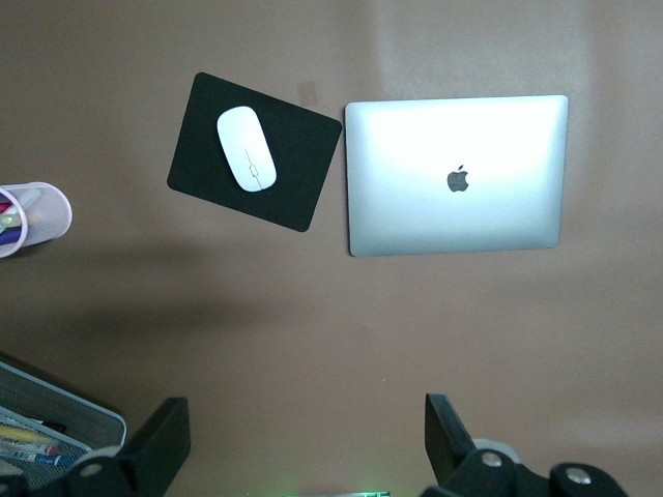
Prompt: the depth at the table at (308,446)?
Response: 64.4 centimetres

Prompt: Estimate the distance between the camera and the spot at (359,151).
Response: 54.4 centimetres

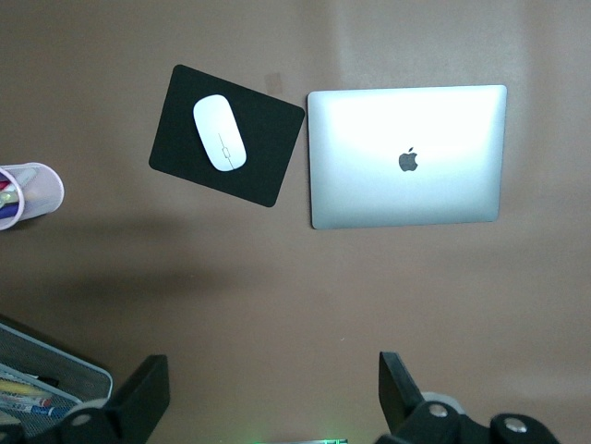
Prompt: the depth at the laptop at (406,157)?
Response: 55.4 centimetres

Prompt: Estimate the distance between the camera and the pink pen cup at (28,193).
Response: 50.2 centimetres

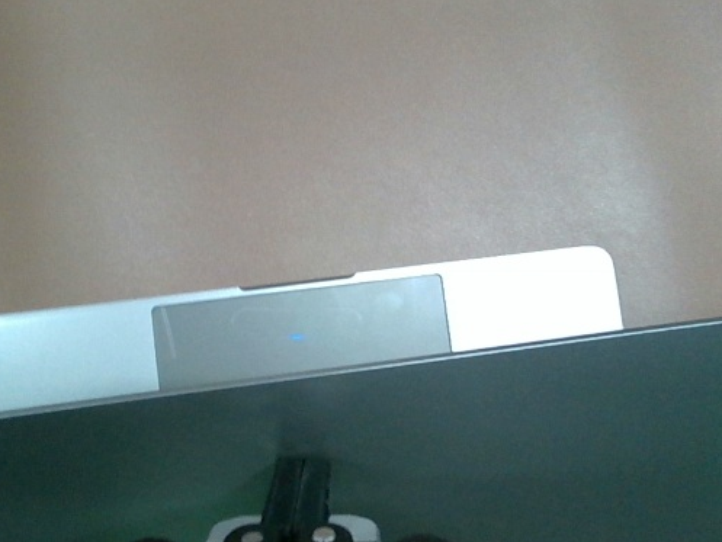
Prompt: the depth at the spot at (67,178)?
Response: 26.1 centimetres

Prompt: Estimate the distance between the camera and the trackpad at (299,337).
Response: 25.7 centimetres

